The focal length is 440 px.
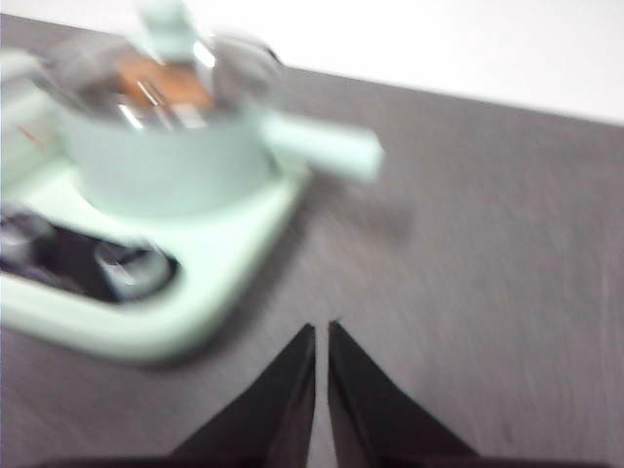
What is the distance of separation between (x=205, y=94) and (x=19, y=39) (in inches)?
25.97

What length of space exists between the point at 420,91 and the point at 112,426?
594 millimetres

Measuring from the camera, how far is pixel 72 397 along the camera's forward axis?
0.263 m

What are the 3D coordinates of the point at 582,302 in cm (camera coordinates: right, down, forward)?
(20.9, 5.6, 35.1)

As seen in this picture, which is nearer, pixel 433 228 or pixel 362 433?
pixel 362 433

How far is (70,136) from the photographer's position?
0.284m

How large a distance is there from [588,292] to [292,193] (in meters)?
0.255

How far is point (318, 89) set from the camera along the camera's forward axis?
651 millimetres

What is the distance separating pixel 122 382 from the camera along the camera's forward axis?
0.273 m

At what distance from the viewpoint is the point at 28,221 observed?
0.274 meters

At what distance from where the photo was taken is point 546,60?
60.7 cm

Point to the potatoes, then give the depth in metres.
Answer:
[161,87], 0.289 metres

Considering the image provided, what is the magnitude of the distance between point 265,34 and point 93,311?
58.9 centimetres

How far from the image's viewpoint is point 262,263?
0.362 m

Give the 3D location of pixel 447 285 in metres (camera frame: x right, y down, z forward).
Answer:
(0.103, 0.043, 0.357)

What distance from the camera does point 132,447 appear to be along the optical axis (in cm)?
24.4

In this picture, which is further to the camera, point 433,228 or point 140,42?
point 433,228

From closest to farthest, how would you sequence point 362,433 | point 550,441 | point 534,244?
point 362,433 → point 550,441 → point 534,244
